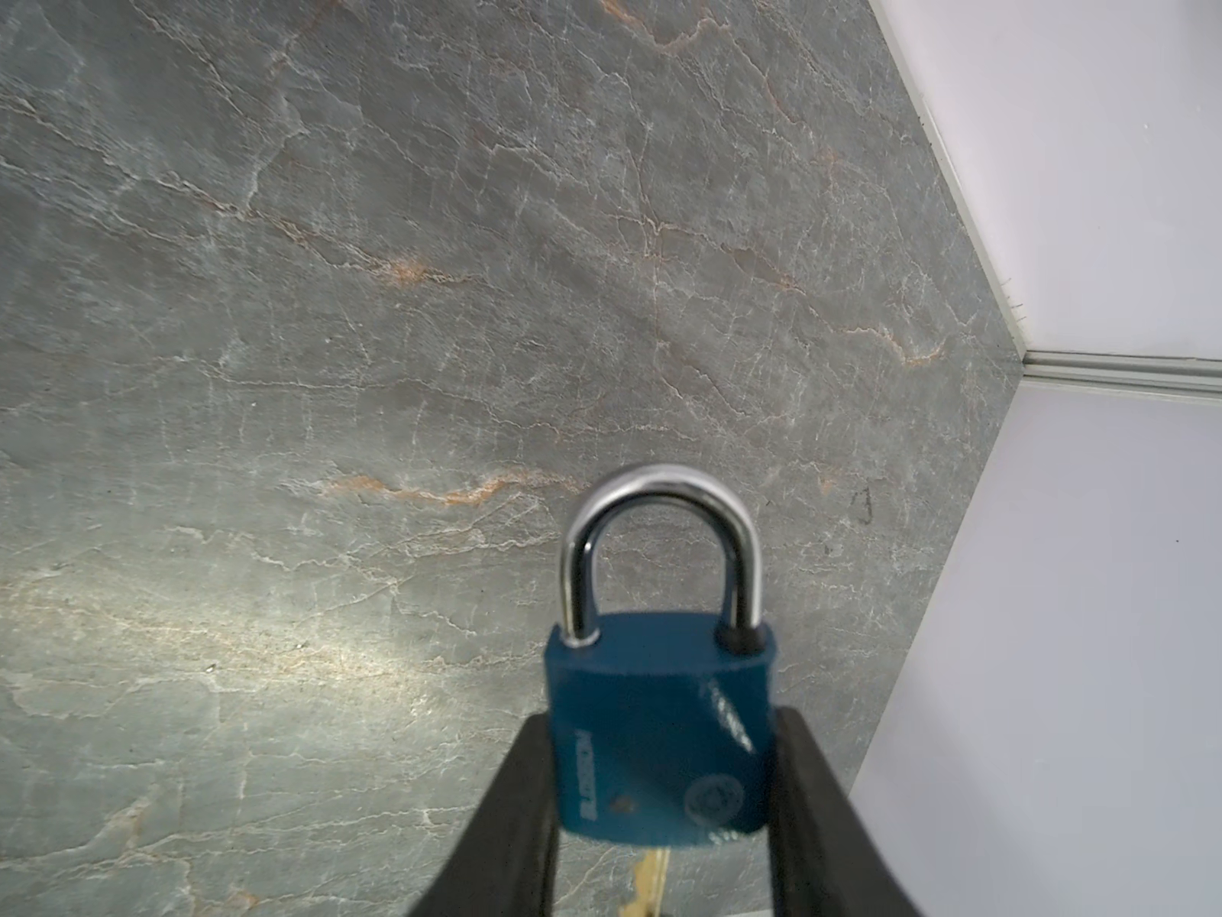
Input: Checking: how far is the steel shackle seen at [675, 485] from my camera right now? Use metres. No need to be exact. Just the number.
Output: 0.07
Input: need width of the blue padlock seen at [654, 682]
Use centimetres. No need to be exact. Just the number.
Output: 4
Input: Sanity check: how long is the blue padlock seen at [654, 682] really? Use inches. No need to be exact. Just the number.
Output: 2
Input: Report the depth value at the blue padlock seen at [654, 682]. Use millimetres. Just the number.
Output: 79
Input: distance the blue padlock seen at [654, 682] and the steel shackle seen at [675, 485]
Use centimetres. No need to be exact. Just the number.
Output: 3
